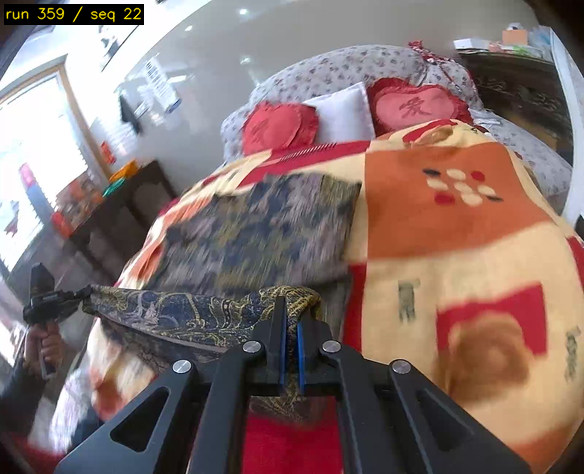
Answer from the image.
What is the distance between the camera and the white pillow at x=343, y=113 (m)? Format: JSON {"estimate_m": 0.758}
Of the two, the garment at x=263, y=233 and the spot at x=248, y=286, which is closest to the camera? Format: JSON {"estimate": "spot at x=248, y=286"}
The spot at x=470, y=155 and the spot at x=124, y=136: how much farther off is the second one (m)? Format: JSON {"estimate_m": 1.191}
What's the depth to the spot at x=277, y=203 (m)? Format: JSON {"estimate_m": 0.395}
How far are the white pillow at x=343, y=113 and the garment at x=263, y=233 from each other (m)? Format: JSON {"estimate_m": 0.678}
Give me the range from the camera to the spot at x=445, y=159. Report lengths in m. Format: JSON {"estimate_m": 0.337}
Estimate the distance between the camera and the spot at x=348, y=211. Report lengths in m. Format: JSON {"estimate_m": 0.296}
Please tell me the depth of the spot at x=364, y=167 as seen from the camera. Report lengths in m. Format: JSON {"estimate_m": 0.373}
